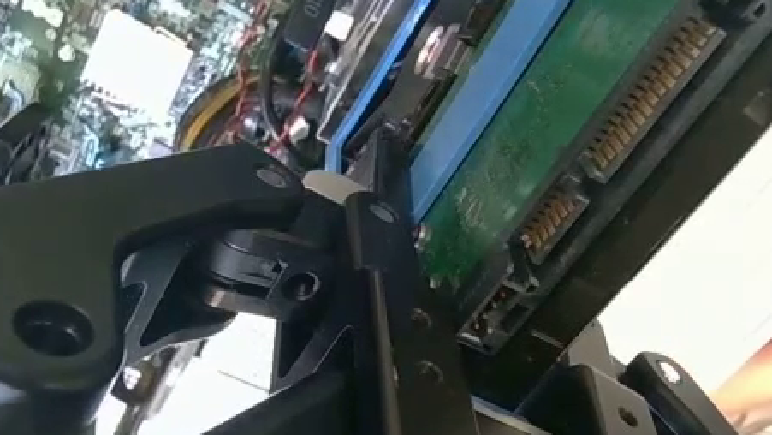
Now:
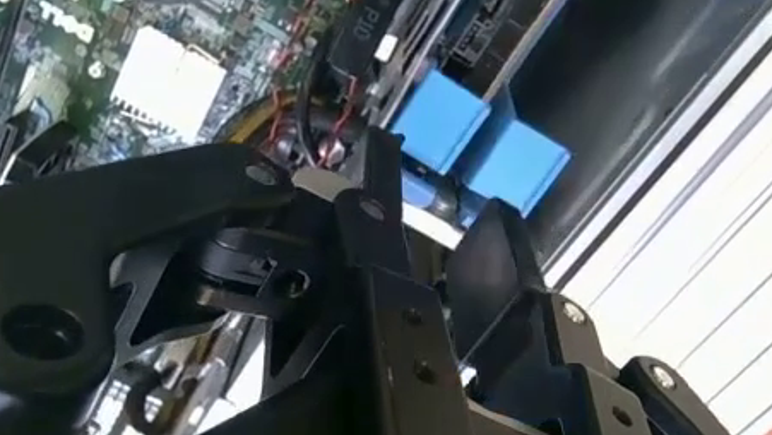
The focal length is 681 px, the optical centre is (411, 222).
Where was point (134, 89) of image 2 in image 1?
[103, 71]
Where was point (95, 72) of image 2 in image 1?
[65, 55]
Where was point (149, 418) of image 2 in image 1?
[129, 388]
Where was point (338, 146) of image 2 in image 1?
[301, 123]
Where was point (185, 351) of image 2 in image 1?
hidden
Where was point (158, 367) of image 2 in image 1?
hidden
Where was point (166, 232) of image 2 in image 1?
on the gripper
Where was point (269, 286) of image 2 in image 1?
on the gripper
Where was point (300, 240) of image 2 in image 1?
on the gripper
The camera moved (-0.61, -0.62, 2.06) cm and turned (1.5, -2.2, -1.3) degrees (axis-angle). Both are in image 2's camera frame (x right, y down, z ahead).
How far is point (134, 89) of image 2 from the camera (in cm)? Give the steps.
In image 1: (103, 71)
Lens distortion: small
Without the rotation = (103, 71) rotated by (-1.5, 2.2, 1.3) degrees = (139, 85)
Shift in x = 139 - 134 = 5 px, too small to triangulate
Depth by eye ≈ 33.5 cm
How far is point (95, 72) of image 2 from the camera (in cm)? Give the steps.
In image 1: (65, 55)
Lens distortion: small
Without the rotation = (65, 55) rotated by (-1.5, 2.2, 1.3) degrees = (103, 69)
Shift in x = 103 - 95 = 8 px, too small to triangulate
Depth by eye ≈ 33.5 cm
